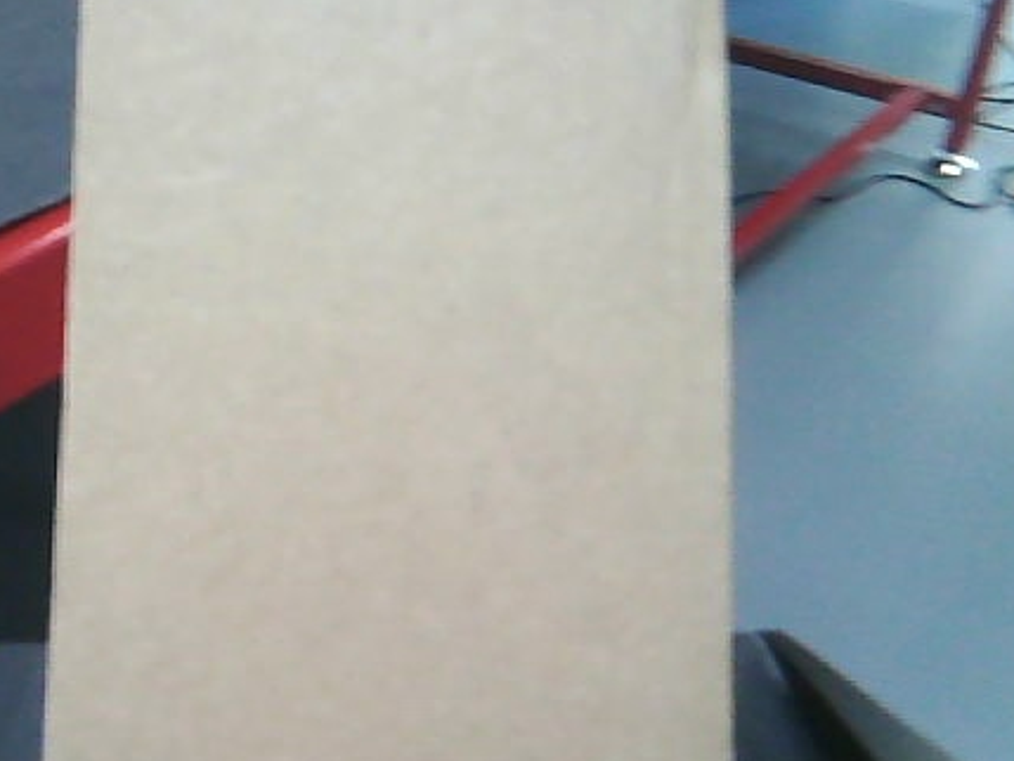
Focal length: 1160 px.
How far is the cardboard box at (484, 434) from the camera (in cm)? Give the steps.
Actual size: about 4.8 cm
Endpoints: (62, 434), (729, 434)
Apparent size = 729 - 62 = 667 px
Distance from the camera = focal length * actual size / apparent size = 1160 * 4.8 / 667 = 8.3 cm
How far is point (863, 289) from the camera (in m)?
1.902
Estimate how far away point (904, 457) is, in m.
1.609
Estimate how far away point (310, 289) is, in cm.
8.4
